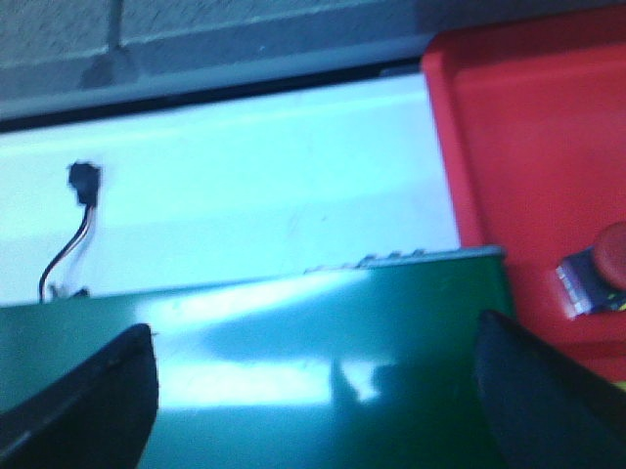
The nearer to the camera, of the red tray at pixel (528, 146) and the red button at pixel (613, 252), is the red button.
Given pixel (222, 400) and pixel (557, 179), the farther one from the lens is pixel (557, 179).
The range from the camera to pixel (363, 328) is 26.1 cm.
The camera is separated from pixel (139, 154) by 40.5 cm.
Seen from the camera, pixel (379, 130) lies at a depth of 37.2 cm.
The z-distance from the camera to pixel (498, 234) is 32.8 cm.
